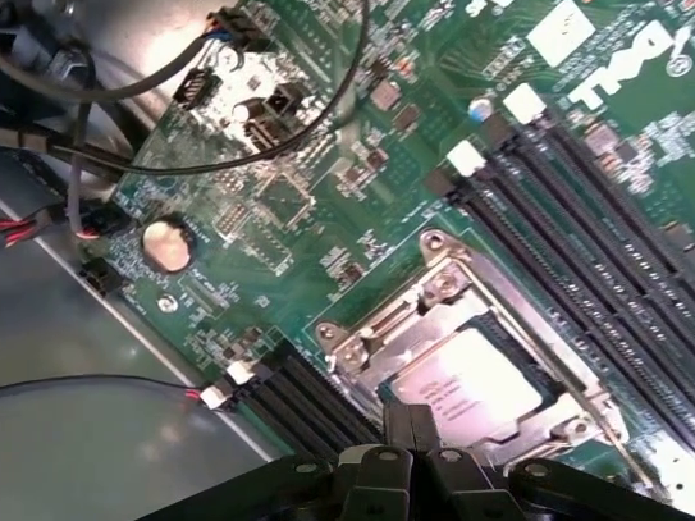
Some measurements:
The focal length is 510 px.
The z-distance from the camera to the cpu at (472, 376) is 0.174 meters.
Between the spot at pixel (269, 362) and the spot at pixel (580, 88), the one that comes first in depth is the spot at pixel (580, 88).
As for the spot at pixel (629, 282) and the spot at pixel (243, 334), the farther away is the spot at pixel (243, 334).
The distance from the camera to the spot at pixel (243, 324) is 0.207 meters.
Of the spot at pixel (164, 300) and the spot at pixel (13, 432), the lower depth value goes to the spot at pixel (13, 432).
The actual distance between the spot at pixel (269, 362) and the cpu at (472, 376) is close to 0.074 meters.
